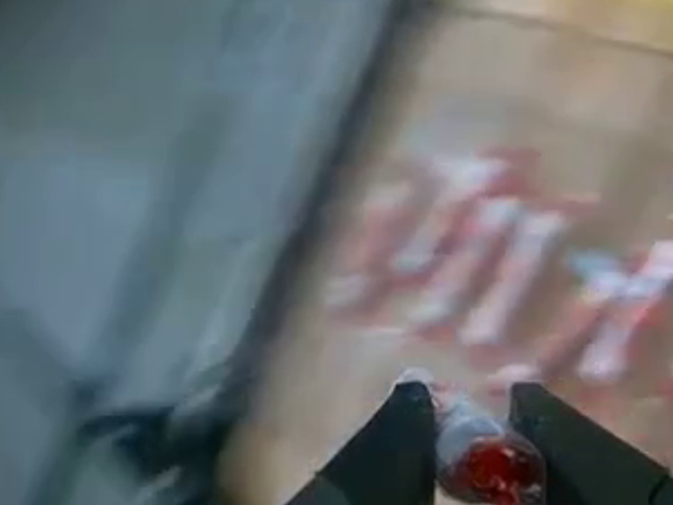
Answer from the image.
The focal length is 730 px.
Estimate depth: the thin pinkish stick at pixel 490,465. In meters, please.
The image puts the thin pinkish stick at pixel 490,465 at a depth of 0.09m.
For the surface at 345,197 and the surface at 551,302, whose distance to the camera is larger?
Given the surface at 345,197 and the surface at 551,302, the farther one from the lens is the surface at 345,197.
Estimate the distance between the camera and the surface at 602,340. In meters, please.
The estimated depth of the surface at 602,340 from the camera is 0.28m.
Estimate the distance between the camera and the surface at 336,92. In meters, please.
The z-distance from the camera to the surface at 336,92 is 0.40m.
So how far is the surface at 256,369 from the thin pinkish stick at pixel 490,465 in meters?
The Euclidean distance from the surface at 256,369 to the thin pinkish stick at pixel 490,465 measures 0.32m.
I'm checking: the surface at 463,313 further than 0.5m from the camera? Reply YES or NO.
NO
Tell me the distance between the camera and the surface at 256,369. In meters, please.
The z-distance from the camera to the surface at 256,369 is 0.40m.
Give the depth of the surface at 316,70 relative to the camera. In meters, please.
Seen from the camera, the surface at 316,70 lies at a depth of 0.42m.
